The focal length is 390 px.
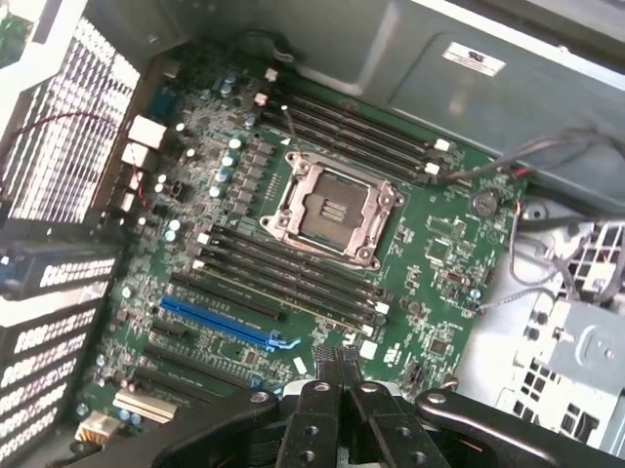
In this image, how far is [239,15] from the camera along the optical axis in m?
0.263

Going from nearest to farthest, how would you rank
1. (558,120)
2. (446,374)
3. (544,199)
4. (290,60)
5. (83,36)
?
(83,36), (558,120), (290,60), (446,374), (544,199)

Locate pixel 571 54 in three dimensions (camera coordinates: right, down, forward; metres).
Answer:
(0.117, -0.083, 0.171)

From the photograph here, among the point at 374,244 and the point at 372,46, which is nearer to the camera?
the point at 372,46

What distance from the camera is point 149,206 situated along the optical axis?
309 mm

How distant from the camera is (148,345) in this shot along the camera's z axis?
11.96 inches

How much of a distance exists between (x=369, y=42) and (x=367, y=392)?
0.212 metres

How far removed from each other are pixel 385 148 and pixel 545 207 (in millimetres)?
158

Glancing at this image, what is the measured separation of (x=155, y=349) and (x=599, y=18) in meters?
0.341

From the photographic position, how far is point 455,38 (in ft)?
0.657

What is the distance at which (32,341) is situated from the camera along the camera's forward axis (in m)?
0.229

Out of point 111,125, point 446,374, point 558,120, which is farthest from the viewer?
point 446,374

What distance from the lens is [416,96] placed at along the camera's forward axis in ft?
0.907

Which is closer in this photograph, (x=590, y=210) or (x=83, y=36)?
(x=83, y=36)

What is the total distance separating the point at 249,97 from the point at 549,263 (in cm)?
29.8

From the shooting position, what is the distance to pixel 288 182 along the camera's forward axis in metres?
0.312

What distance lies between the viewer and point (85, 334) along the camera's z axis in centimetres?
29.6

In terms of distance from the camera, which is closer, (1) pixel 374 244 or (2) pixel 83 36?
(2) pixel 83 36

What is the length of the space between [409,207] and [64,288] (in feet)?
0.843

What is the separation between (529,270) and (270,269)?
230mm

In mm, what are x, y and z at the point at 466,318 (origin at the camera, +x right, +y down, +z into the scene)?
(130, 67, 322)

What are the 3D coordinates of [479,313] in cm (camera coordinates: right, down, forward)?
(13.6, 6.1, 31.1)

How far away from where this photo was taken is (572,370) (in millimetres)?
243
